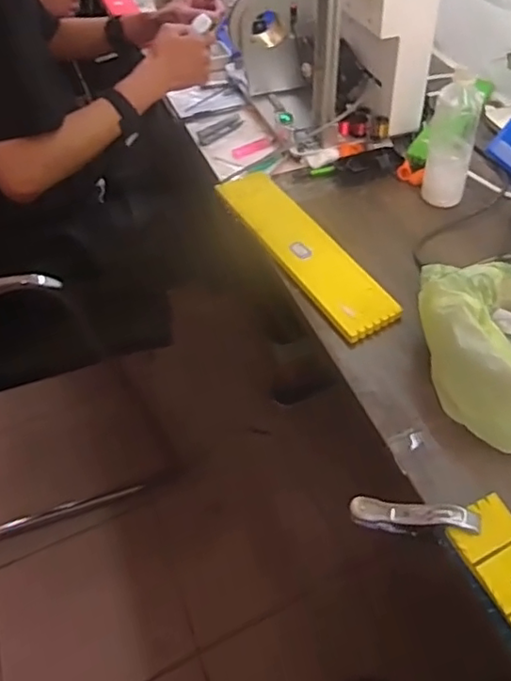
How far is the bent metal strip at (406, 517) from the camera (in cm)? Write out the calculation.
Edge pixels: (349, 511), (480, 524)
True size ≈ 12.1 cm
Apparent size = √((480 - 349)² + (524 - 511)²) = 132 px
Focal length ≈ 600 px
Distance = focal length · true size / apparent size = 600 · 12.1 / 132 = 55.0 cm
